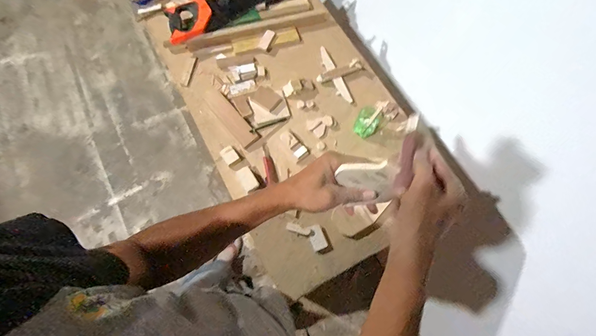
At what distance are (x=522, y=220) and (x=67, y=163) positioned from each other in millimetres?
2038

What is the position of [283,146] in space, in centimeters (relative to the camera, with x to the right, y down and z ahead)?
(-3.9, -5.5, 78.6)

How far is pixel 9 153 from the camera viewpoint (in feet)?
5.00

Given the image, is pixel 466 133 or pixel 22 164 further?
pixel 22 164

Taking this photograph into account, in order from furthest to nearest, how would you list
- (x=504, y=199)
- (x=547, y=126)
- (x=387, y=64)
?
(x=387, y=64) > (x=504, y=199) > (x=547, y=126)

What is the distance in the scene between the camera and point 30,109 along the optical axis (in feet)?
5.47

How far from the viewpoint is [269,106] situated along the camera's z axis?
0.83m

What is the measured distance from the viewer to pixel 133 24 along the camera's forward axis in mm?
1752

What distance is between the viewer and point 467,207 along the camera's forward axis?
1064 millimetres

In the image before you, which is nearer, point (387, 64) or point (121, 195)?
point (387, 64)

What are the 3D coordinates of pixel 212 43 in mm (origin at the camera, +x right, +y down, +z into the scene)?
(-261, -379, 913)

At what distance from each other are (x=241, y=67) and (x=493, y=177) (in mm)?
899

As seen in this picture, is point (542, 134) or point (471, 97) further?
point (471, 97)

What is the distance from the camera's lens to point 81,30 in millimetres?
1806

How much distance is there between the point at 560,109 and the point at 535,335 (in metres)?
0.76

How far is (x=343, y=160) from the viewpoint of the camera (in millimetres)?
390

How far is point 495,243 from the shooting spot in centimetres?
101.8

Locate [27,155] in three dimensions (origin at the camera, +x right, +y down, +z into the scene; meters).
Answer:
(-1.393, -0.062, 1.544)

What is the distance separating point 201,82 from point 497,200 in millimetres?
1023

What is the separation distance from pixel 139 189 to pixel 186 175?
24.3 cm

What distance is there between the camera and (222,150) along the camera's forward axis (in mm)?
776

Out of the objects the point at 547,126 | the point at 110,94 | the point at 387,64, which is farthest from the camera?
the point at 110,94

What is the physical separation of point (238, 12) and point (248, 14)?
0.03 metres
